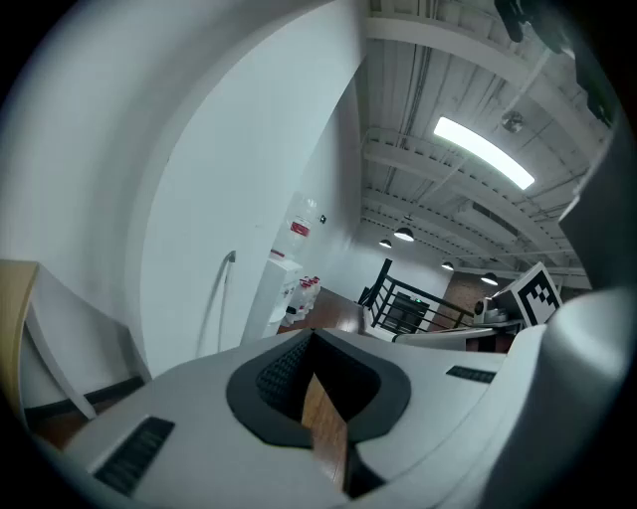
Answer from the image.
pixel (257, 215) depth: 53.5 centimeters
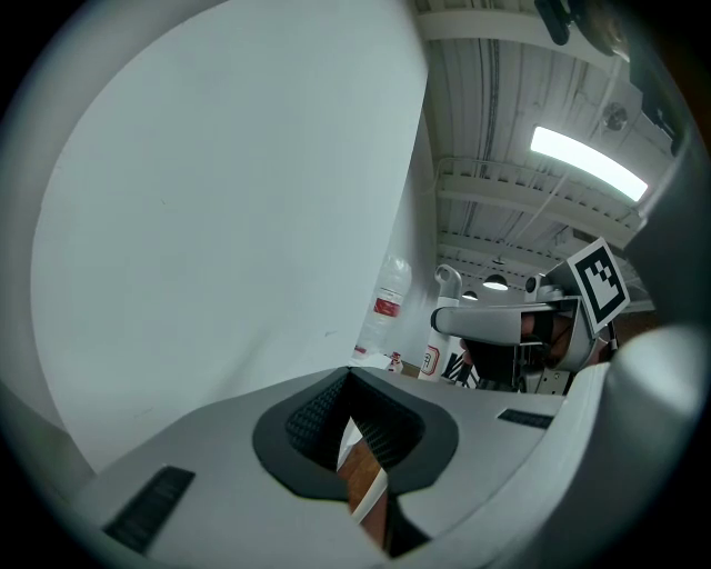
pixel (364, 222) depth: 32.6 centimeters
